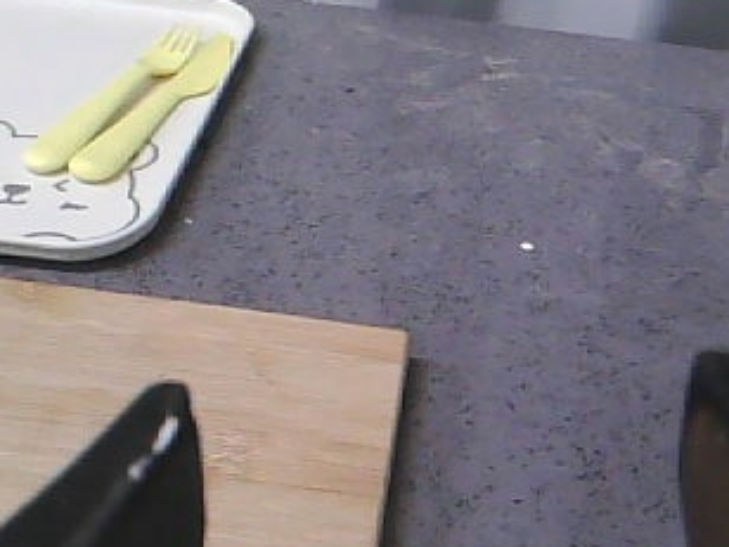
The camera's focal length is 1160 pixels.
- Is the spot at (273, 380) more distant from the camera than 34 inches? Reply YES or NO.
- NO
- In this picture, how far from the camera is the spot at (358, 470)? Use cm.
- ~39.3 centimeters
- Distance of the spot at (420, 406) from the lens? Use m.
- ~0.442 meters
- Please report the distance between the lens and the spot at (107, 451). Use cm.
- ~10.0 centimeters
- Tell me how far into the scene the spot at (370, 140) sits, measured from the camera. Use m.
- ~0.600 meters
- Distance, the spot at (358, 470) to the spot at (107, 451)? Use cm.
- ~29.7 centimeters
